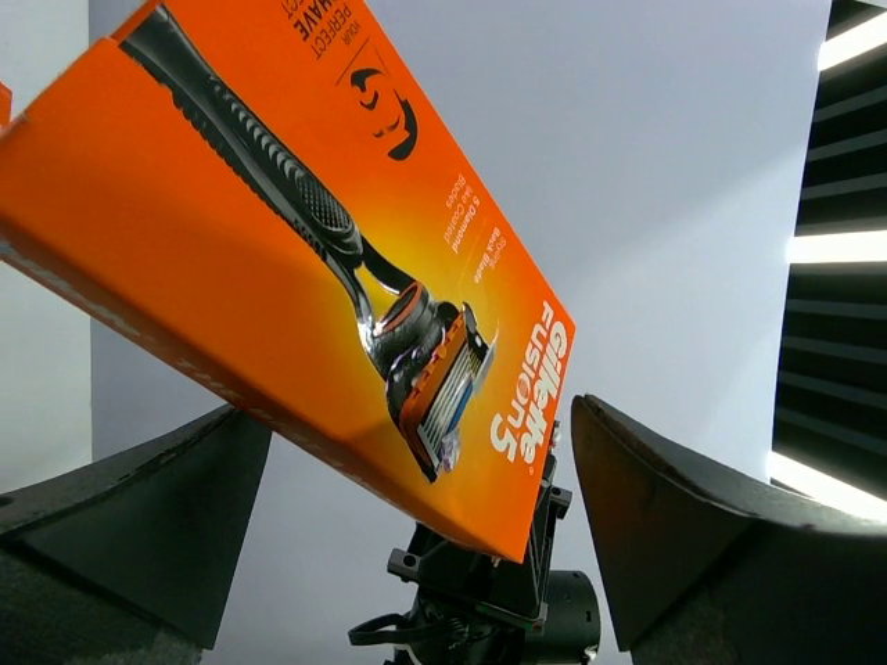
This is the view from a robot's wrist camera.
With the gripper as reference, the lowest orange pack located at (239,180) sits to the left.
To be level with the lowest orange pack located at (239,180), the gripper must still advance 7 millimetres.
